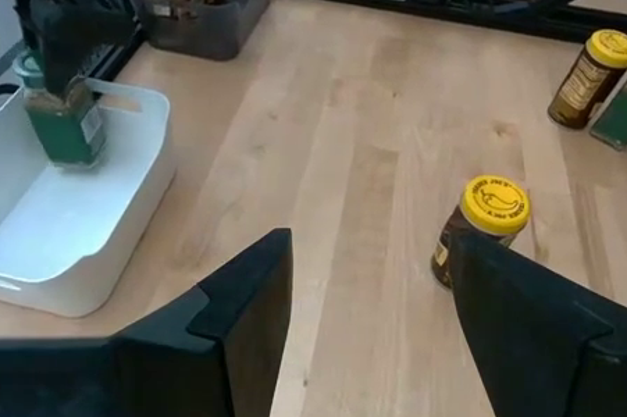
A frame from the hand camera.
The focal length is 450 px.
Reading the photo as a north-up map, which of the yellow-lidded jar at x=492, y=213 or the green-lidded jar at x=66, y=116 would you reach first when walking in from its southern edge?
the yellow-lidded jar

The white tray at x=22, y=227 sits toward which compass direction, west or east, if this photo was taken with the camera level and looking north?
west

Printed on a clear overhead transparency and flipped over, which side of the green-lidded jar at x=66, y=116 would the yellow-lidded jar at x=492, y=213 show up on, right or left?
left

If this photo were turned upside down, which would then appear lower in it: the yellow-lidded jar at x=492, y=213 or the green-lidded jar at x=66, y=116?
the green-lidded jar

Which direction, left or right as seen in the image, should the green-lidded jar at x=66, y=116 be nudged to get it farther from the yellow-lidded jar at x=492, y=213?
left

